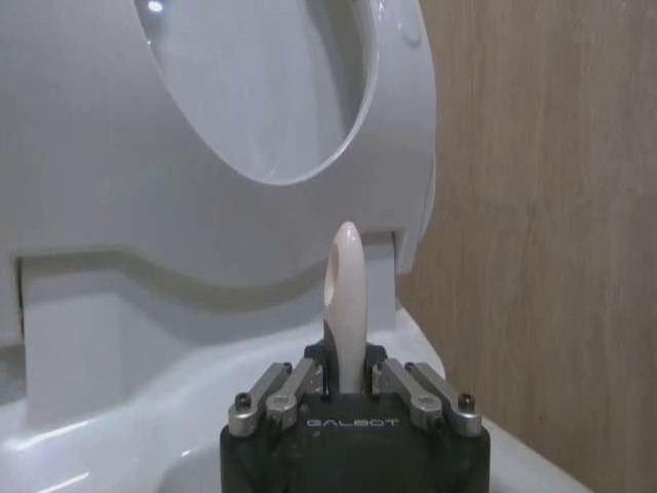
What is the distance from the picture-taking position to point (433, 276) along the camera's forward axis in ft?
2.31

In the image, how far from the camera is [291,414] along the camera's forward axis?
123 mm

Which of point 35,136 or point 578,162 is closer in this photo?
point 35,136

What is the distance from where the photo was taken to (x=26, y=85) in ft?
0.59

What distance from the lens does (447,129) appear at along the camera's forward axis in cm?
66.3

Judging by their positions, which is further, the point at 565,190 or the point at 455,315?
the point at 455,315

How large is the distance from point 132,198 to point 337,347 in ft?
0.52

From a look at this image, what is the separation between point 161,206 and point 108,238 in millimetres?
36

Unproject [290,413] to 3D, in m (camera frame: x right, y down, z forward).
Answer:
(-0.015, 0.044, 0.123)

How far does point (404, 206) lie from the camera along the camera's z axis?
37.1 cm

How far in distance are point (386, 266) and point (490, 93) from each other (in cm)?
37.8

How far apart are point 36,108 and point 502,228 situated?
2.008 ft

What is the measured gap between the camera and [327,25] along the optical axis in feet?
1.21

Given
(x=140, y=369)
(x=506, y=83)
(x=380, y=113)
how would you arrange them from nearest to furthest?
(x=140, y=369) → (x=380, y=113) → (x=506, y=83)

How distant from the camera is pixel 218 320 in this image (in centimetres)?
28.8

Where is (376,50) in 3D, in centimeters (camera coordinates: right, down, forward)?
(4.3, -14.3, 31.3)

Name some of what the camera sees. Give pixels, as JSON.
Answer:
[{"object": "pale handle", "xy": [343, 309]}]

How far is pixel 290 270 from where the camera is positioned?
1.030ft
